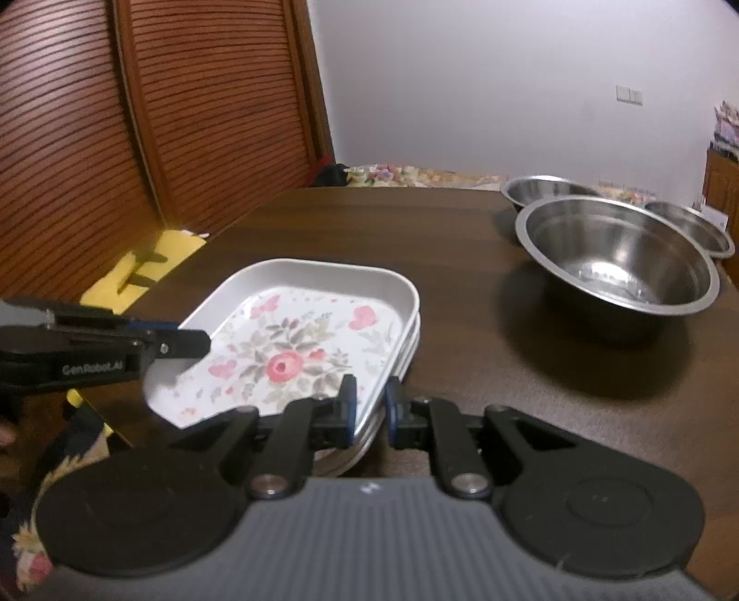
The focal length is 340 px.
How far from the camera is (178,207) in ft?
2.580

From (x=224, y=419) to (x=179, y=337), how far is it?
0.406ft

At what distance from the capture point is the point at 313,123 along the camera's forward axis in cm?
120.5

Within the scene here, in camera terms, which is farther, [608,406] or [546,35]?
[546,35]

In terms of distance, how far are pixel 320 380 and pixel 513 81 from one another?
2056mm

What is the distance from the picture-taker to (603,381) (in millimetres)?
183

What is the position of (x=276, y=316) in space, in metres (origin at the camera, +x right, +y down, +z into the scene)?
(-0.060, 0.008, 0.212)

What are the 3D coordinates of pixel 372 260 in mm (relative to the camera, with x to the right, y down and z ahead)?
(1, -42, 338)

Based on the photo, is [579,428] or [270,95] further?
[270,95]

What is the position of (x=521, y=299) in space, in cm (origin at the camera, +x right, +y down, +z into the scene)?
(12.3, -0.3, 26.1)

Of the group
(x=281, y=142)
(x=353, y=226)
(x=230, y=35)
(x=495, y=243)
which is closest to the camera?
(x=495, y=243)

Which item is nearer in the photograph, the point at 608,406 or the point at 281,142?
the point at 608,406

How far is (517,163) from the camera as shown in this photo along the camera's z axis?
1816 mm

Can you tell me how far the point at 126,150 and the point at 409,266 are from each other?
78.3 centimetres

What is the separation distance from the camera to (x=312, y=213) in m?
0.470

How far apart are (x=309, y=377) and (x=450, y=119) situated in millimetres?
2096

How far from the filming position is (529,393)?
189 mm

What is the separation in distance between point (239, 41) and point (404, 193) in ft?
2.896

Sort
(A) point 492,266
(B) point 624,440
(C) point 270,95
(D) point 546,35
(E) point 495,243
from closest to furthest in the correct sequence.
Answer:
(B) point 624,440
(A) point 492,266
(E) point 495,243
(C) point 270,95
(D) point 546,35

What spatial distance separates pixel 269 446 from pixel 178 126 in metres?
0.954

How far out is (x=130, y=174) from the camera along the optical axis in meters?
0.648

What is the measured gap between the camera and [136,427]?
0.640 feet

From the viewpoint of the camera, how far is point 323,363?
0.584ft
